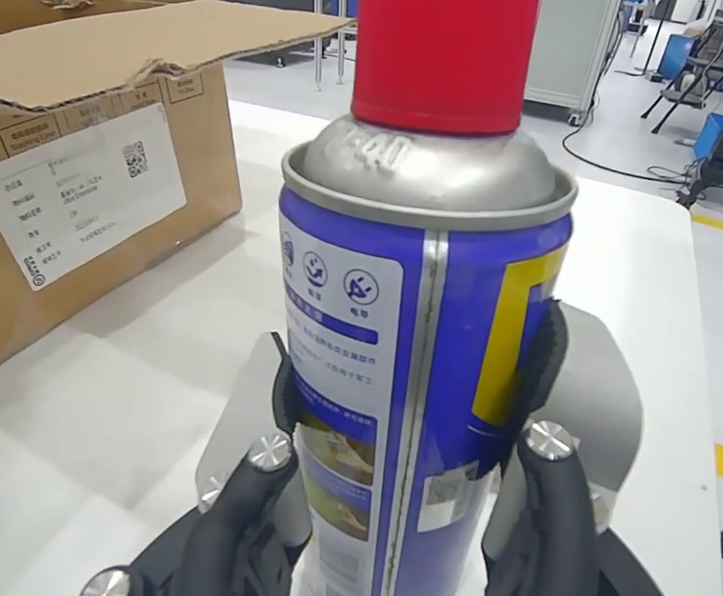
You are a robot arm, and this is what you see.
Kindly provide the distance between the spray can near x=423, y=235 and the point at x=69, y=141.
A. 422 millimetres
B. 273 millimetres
B
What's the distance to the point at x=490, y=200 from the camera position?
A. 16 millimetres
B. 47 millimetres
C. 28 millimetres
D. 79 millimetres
D
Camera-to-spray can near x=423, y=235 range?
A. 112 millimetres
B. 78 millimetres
B
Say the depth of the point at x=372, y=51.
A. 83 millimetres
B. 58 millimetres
A
